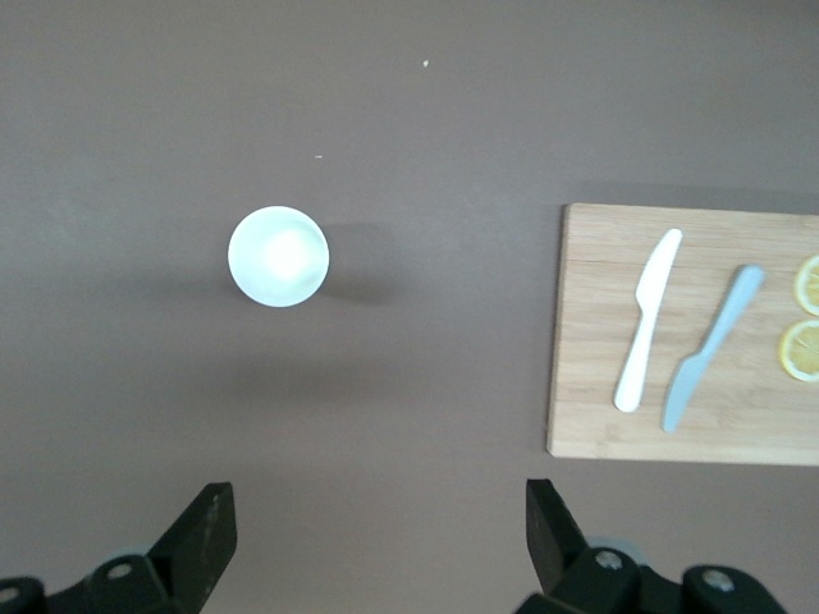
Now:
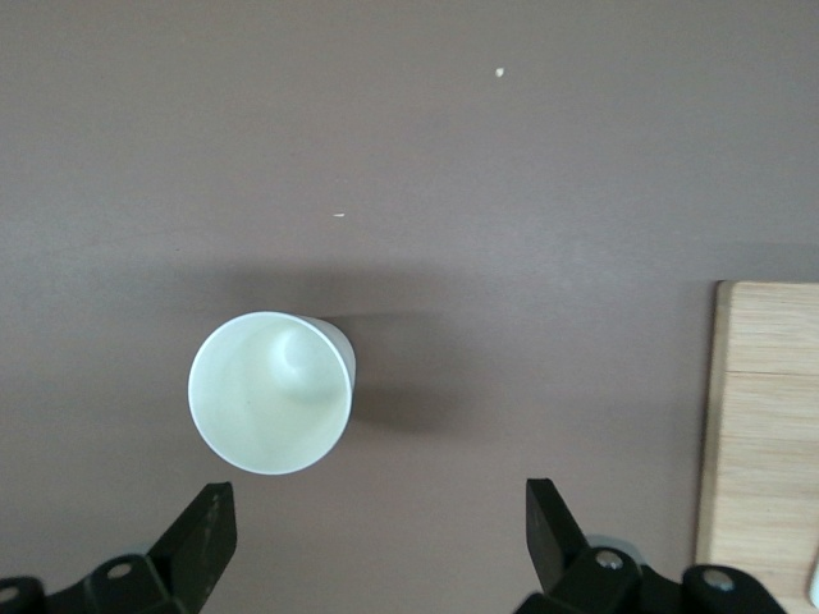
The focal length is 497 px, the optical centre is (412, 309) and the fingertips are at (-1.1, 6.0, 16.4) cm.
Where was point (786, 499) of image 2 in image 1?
[602, 342]
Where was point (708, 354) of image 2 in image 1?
[558, 252]
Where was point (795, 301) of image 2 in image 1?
[607, 215]
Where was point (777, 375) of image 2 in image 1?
[597, 262]
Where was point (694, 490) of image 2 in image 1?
[550, 338]
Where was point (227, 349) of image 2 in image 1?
[250, 234]
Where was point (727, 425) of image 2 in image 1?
[567, 294]
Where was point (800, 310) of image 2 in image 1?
[610, 221]
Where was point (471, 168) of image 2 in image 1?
[406, 127]
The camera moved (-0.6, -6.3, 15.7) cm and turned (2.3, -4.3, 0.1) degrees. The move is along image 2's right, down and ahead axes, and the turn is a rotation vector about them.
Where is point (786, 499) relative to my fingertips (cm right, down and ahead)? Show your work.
In image 1: (602, 342)
Lens distortion: small
Without the rotation = (602, 342) rotated by (-2.3, 4.3, -0.1) degrees = (647, 363)
Parallax in x = 647 - 786 = -139 px
Pixels from centre = 647 - 412 = 235 px
Depth = (focal length * move right - pixels from centre * move ahead) / parallax = (497 * (-0.6) - 235 * 15.7) / (-139) = (-298.2 - 3689.5) / (-139) = -3987.7 / (-139) = 28.7 cm
Right of the camera ~ 21.9 cm
Down from the camera ~ 11.2 cm
From the fingertips = (right, down, depth) - fingertips = (21.9, 11.2, 28.7) - (-1.1, 6.0, 16.4) = (23.0, 5.2, 12.3) cm
Between the fingers? no
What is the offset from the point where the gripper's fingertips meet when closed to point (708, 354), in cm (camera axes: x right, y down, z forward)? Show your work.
In image 1: (558, 252)
Lens distortion: small
Without the rotation = (558, 252) rotated by (-2.3, 4.3, -0.1) degrees = (599, 271)
Parallax in x = 599 - 708 = -109 px
Pixels from centre = 599 - 412 = 187 px
Depth = (focal length * move right - pixels from centre * move ahead) / parallax = (497 * (-0.6) - 187 * 15.7) / (-109) = (-298.2 - 2935.9) / (-109) = -3234.1 / (-109) = 29.7 cm
Right of the camera ~ 17.9 cm
Down from the camera ~ 2.8 cm
From the fingertips = (right, down, depth) - fingertips = (17.9, 2.8, 29.7) - (-1.1, 6.0, 16.4) = (19.0, -3.2, 13.3) cm
Between the fingers? no
